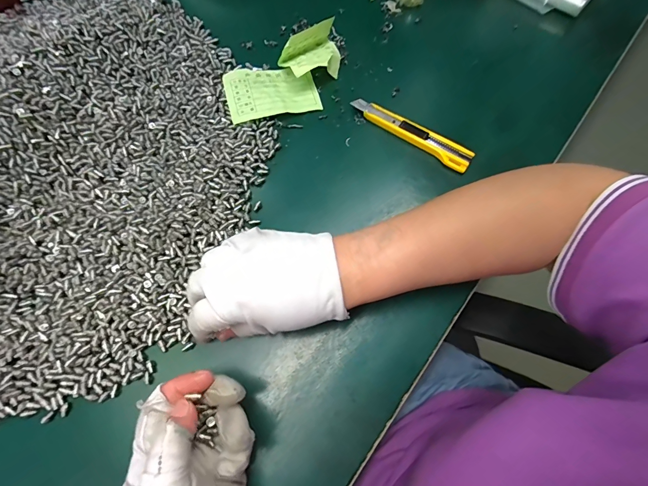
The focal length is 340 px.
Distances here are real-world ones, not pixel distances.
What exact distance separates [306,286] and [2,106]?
325mm

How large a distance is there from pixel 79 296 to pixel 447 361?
1.385 ft

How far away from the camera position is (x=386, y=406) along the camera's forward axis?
260 mm

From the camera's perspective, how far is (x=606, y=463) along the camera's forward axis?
182mm

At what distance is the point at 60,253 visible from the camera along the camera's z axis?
0.293 m

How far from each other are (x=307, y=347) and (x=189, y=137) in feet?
0.759

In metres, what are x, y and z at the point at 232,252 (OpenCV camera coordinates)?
(-0.064, 0.007, 0.239)

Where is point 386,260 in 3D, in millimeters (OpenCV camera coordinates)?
(44, 12, 238)

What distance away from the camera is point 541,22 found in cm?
39.1

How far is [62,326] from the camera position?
10.79 inches

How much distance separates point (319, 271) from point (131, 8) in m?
0.383

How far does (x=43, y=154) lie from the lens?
1.038 feet

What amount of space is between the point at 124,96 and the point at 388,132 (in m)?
0.271

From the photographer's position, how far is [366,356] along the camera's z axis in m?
0.272

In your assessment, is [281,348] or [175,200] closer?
[281,348]

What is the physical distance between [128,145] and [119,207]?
6.8 centimetres

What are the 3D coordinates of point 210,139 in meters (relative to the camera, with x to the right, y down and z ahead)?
(-0.111, -0.101, 0.332)

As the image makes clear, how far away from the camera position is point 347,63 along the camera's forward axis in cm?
36.9

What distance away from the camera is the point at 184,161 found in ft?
1.065

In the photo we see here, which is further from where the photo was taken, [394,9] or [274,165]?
[394,9]

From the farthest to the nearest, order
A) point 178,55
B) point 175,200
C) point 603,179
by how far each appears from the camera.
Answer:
point 178,55 → point 175,200 → point 603,179

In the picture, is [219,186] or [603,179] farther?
[219,186]

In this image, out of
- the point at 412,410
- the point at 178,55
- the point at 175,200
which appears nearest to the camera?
the point at 175,200
